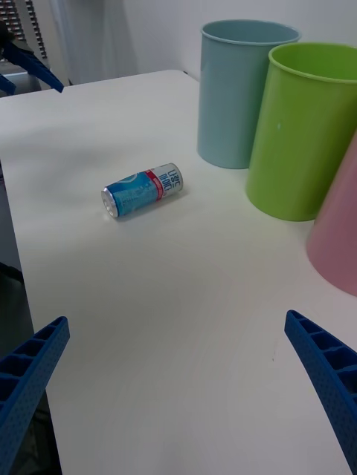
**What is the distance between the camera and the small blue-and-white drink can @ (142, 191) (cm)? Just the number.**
46.5

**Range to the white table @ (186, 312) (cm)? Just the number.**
36.6

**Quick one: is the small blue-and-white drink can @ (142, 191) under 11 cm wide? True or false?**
True

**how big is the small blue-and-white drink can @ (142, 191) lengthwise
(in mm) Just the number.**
139

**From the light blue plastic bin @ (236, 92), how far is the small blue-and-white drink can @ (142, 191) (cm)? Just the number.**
22.4

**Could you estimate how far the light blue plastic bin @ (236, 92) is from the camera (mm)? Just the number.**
472

